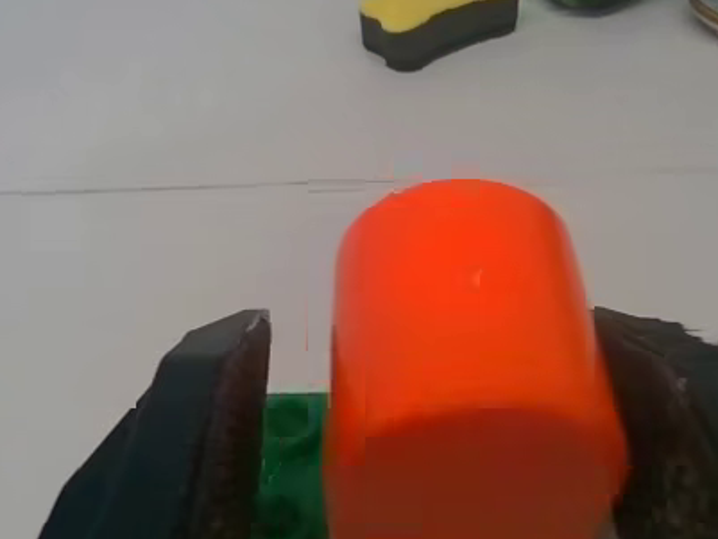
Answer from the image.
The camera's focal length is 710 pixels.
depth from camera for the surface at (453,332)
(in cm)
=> About 7.5 centimeters from the camera.
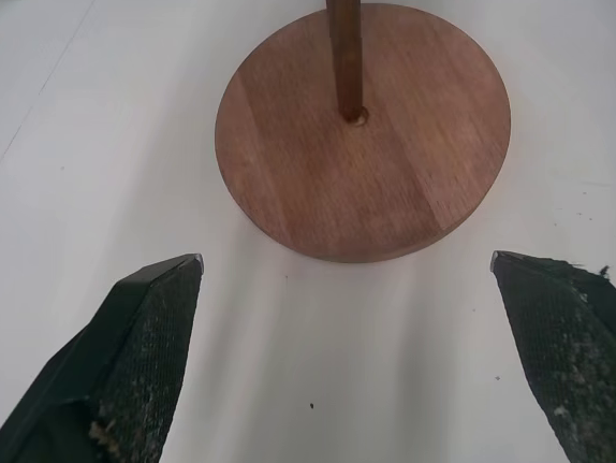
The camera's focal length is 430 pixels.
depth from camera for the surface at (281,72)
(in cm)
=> About 21.8 centimeters from the camera.
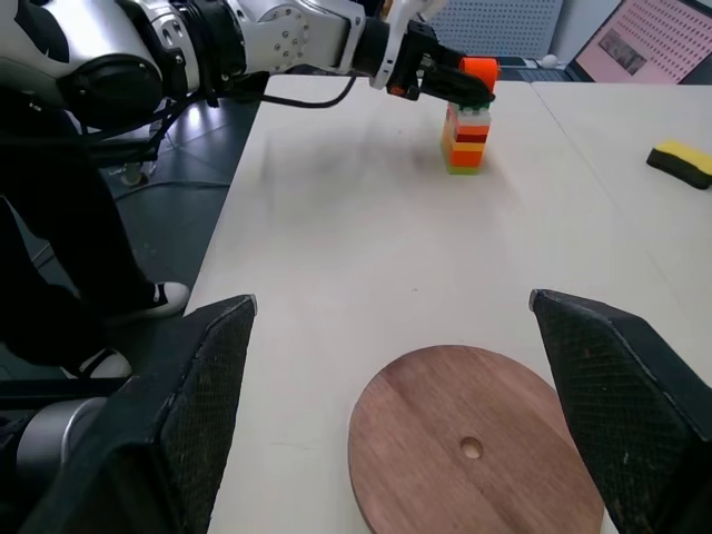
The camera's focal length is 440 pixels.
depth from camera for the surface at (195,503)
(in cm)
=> About 6.6 centimeters from the camera.
